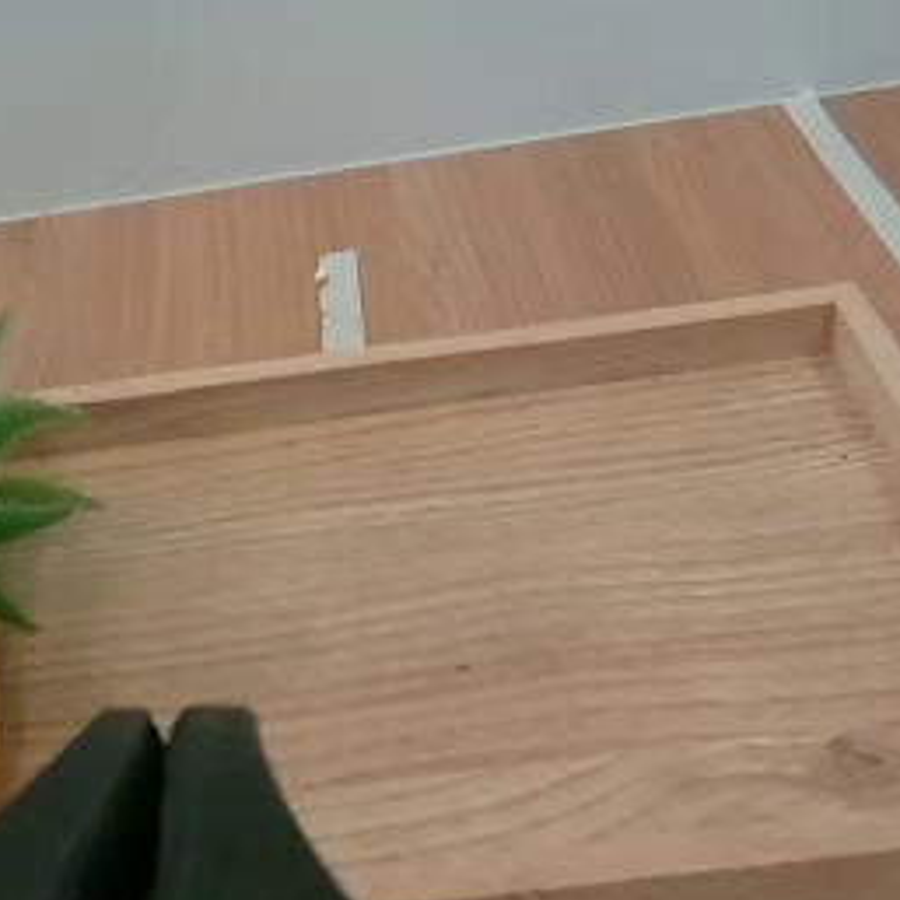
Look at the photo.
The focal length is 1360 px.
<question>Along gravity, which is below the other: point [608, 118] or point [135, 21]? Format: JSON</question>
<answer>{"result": "point [608, 118]"}</answer>
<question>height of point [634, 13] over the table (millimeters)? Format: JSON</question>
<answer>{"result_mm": 41}</answer>
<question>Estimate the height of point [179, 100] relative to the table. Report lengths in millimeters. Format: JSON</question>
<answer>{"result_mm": 35}</answer>
